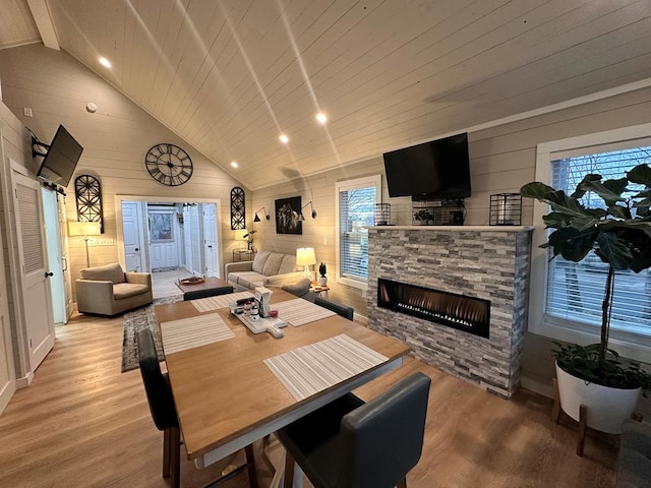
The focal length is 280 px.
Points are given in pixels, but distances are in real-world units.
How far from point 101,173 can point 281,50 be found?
174 inches

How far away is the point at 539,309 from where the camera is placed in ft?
7.80

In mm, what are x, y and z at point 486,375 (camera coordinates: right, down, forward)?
(1436, 1173, 2467)

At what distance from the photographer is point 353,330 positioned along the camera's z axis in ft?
5.58

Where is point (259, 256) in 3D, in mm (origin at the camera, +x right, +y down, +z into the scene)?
(-1414, 274, 5969)

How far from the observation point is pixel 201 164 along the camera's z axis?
19.7ft

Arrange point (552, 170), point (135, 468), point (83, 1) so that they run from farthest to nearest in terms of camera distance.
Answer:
point (83, 1) → point (552, 170) → point (135, 468)

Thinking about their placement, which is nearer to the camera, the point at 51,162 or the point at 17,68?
the point at 51,162

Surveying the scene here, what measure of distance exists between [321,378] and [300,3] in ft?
8.37

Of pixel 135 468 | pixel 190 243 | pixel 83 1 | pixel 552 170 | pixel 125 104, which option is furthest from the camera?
pixel 190 243

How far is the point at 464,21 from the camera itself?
1804mm

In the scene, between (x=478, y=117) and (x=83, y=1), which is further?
(x=83, y=1)

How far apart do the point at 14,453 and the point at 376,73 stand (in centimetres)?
387

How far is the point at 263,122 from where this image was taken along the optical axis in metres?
3.87

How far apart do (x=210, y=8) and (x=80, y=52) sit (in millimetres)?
3511

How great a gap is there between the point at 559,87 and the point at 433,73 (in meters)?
0.90

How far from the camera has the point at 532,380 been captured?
97.0 inches

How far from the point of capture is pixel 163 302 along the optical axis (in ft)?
17.1

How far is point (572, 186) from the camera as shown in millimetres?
2215

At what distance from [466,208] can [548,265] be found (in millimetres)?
839

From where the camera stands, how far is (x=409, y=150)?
9.66ft

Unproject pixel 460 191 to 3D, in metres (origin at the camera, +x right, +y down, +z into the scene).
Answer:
(1.30, -0.51, 2.68)

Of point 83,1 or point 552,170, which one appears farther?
point 83,1
